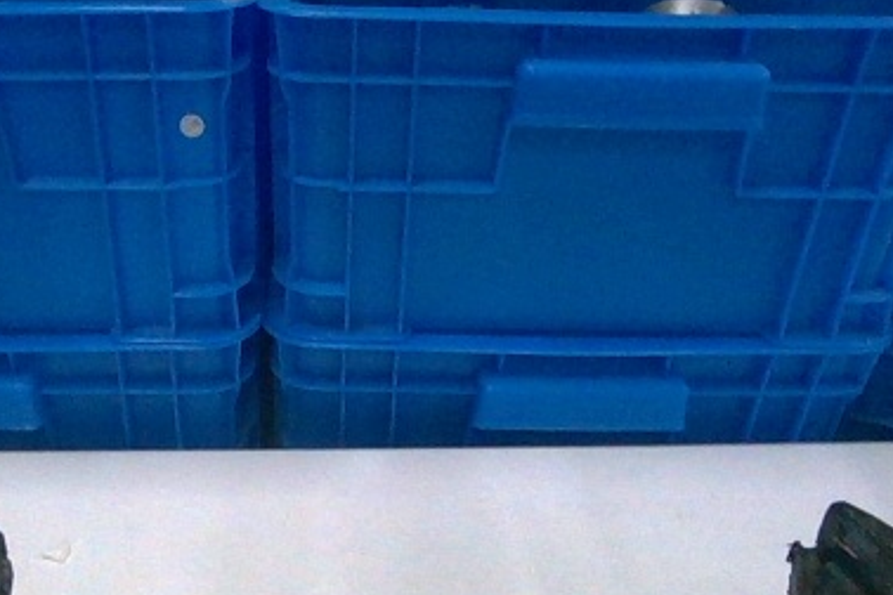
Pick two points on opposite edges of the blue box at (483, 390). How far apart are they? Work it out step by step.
Physical span: about 29.6 cm
Opposite edges: (278, 385), (852, 399)
Span in pixels = sqrt((852 - 278)^2 + (399 - 385)^2) = 574 px
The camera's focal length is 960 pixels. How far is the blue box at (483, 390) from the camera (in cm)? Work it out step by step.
Distance from the camera = focal length * physical span / span in pixels = 960 * 29.6 / 574 = 49.5 cm
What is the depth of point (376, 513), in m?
0.439
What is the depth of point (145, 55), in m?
0.389
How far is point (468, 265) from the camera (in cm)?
44.9
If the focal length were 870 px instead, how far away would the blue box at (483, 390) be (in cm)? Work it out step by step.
Distance from the camera = focal length * physical span / span in pixels = 870 * 29.6 / 574 = 44.9 cm
